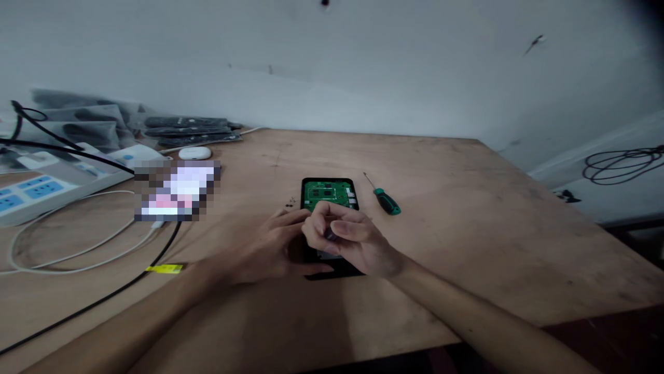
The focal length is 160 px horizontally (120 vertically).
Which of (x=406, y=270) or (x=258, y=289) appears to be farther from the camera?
(x=258, y=289)

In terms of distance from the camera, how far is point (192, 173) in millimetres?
329

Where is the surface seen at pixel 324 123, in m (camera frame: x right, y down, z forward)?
(-0.020, -0.261, 0.498)

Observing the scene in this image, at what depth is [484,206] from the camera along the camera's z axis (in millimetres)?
381

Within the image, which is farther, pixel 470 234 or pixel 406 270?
pixel 470 234

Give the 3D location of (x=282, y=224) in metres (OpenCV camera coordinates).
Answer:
(-0.065, 0.064, 0.222)

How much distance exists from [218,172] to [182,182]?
0.225ft

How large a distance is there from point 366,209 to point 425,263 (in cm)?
15.1

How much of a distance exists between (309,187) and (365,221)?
18.0 centimetres

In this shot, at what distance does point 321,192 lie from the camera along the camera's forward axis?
1.112ft

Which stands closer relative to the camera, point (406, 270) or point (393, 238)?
point (406, 270)

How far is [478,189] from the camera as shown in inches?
16.64

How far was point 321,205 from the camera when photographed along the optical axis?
0.633ft

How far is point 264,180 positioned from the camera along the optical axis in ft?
1.16

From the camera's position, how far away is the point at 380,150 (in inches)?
19.20

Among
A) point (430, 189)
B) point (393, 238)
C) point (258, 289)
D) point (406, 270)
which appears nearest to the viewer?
point (406, 270)

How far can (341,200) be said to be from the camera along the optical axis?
0.33m

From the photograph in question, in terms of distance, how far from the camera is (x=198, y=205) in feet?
1.12

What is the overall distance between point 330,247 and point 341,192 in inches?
7.32

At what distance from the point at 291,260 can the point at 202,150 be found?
0.37m

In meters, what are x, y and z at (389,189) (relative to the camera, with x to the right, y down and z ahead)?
(0.137, 0.004, 0.381)

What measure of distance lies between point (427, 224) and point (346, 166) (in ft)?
0.80

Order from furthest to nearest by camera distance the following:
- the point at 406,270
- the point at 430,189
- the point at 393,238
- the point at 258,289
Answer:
the point at 430,189, the point at 393,238, the point at 258,289, the point at 406,270
